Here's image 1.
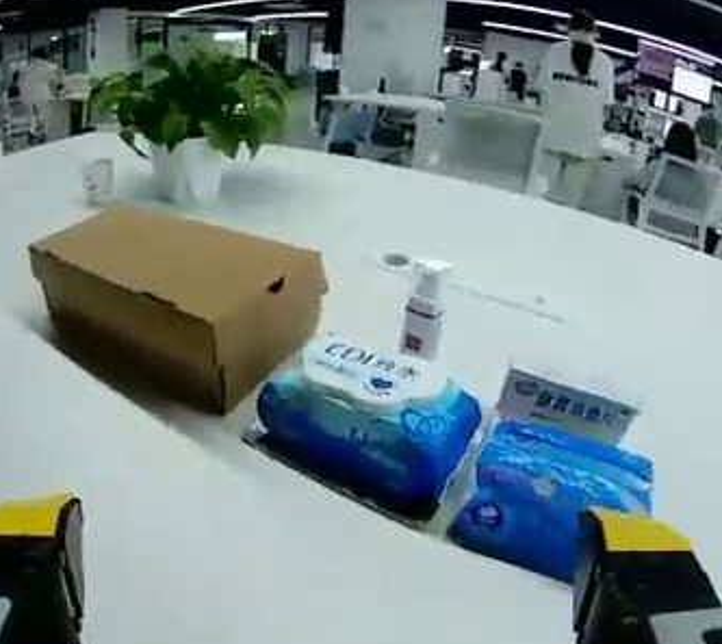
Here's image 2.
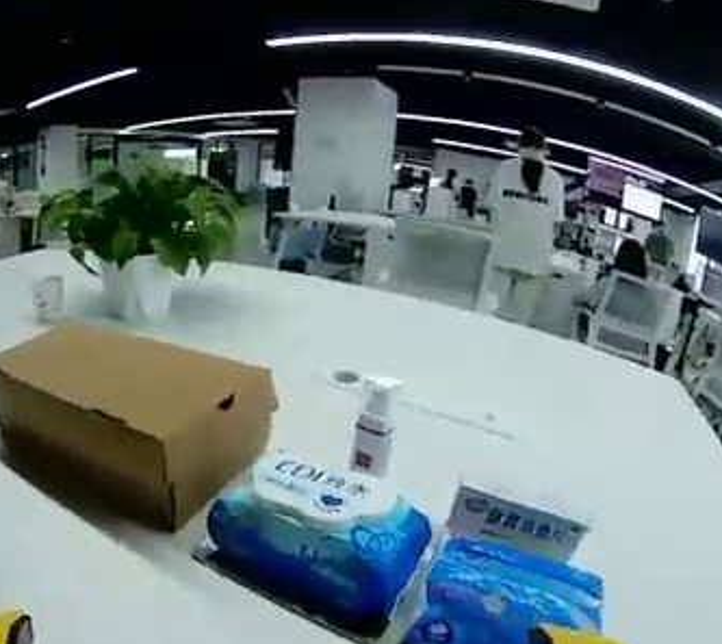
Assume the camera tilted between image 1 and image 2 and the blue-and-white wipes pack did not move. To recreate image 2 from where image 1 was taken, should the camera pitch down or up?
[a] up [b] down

[a] up

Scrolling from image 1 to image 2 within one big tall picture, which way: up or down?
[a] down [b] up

[b] up

